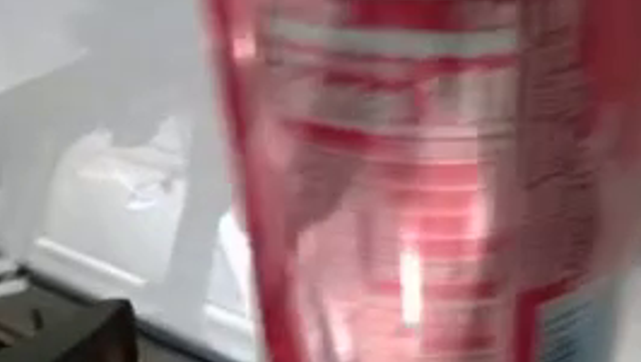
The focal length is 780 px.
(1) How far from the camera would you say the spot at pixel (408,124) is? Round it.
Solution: Around 0.09 m.
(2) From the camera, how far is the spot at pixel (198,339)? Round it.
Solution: I'd estimate 0.29 m.
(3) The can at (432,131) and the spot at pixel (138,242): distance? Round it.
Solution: 0.22 m or so.
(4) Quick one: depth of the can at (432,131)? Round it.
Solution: I'd estimate 0.09 m.
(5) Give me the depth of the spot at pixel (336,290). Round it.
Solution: It's 0.11 m away.
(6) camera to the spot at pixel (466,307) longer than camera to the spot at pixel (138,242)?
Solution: No.
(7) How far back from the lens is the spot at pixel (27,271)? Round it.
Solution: Its depth is about 0.37 m.
